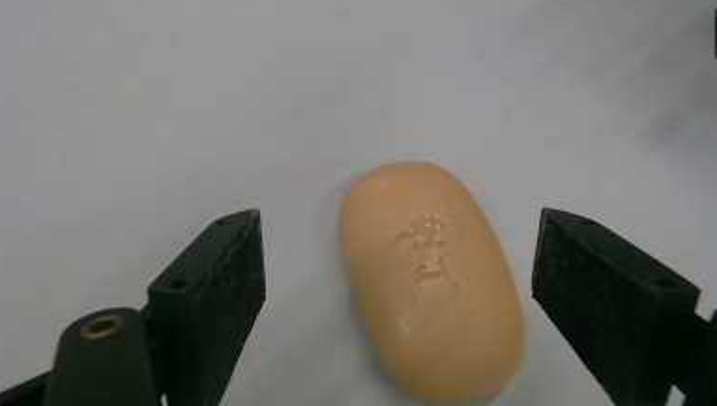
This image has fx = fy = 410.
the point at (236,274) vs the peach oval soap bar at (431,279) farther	peach oval soap bar at (431,279)
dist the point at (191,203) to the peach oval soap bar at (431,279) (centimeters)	11
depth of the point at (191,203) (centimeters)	18
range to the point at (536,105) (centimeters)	20
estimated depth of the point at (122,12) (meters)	0.24
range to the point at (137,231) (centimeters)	17
